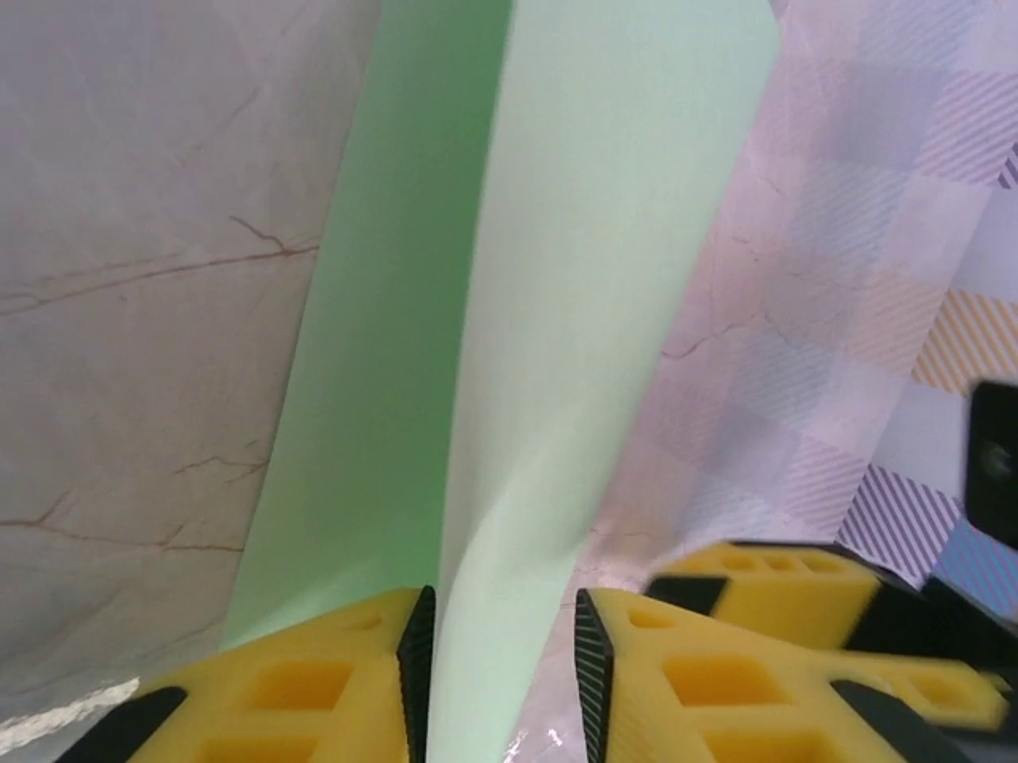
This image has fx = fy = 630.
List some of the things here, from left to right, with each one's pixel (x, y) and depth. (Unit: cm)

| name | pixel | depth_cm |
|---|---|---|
| green paper sheet | [530, 191] | 10.3 |
| plaid cloth | [856, 274] | 27.2 |

